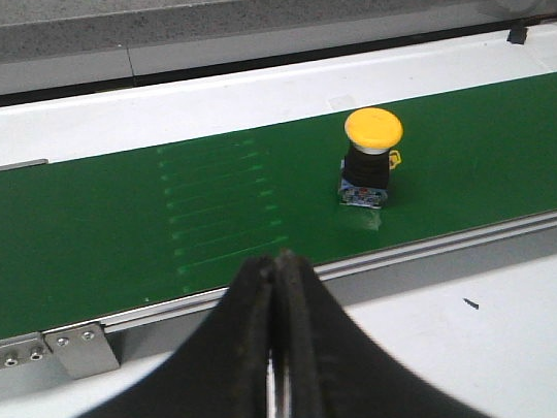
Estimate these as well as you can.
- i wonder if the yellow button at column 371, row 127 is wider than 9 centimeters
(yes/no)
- No
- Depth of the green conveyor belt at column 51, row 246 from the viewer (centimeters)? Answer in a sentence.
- Looking through the camera, the green conveyor belt at column 51, row 246 is about 36.0 centimeters away.
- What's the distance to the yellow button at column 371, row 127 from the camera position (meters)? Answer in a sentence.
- The yellow button at column 371, row 127 has a depth from the camera of 0.344 meters.
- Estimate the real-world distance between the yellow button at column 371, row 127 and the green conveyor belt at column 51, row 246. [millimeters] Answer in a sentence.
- The yellow button at column 371, row 127 and the green conveyor belt at column 51, row 246 sit about 238 millimeters from each other.
